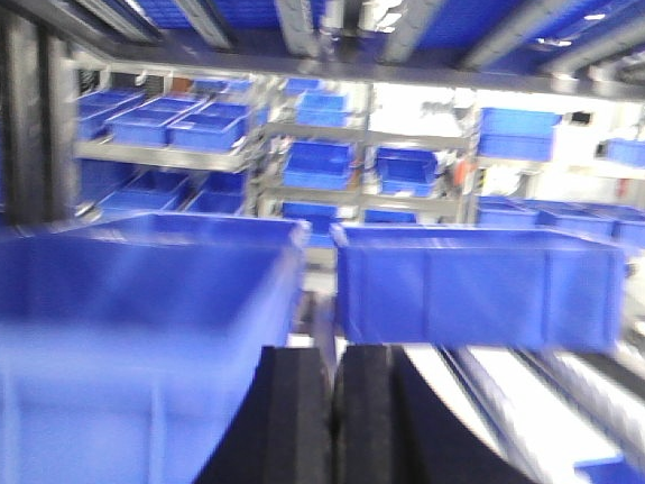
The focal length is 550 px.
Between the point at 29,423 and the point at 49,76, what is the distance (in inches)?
30.64

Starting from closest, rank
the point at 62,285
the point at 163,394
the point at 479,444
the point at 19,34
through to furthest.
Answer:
the point at 479,444 → the point at 163,394 → the point at 62,285 → the point at 19,34

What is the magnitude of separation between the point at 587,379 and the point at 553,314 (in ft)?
0.390

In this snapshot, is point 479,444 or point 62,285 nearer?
point 479,444

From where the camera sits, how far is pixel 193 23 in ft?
2.825

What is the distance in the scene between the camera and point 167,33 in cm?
99.0

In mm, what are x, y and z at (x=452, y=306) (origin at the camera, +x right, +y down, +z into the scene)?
(205, 101, 876)

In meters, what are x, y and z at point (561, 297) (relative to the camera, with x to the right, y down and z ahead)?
(0.366, 0.084, 0.854)

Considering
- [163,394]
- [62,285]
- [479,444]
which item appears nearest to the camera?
[479,444]

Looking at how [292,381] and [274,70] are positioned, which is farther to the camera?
[274,70]

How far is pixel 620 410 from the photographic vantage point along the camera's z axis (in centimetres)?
67.2

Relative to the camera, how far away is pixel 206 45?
38.90 inches

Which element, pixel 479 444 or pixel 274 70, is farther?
pixel 274 70

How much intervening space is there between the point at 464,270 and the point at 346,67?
1.414ft

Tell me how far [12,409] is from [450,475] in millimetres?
268

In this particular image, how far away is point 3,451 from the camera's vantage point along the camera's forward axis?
0.283m

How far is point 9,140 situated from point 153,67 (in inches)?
10.62

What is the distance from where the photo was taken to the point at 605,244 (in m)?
0.862

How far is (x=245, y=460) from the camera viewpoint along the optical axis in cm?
8.2

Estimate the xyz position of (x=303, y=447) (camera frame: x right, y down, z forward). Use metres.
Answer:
(-0.003, 0.031, 0.084)

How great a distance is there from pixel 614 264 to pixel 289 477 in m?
0.887

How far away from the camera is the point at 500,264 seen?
2.807 feet

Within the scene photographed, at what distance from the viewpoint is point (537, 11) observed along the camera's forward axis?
71.0 cm
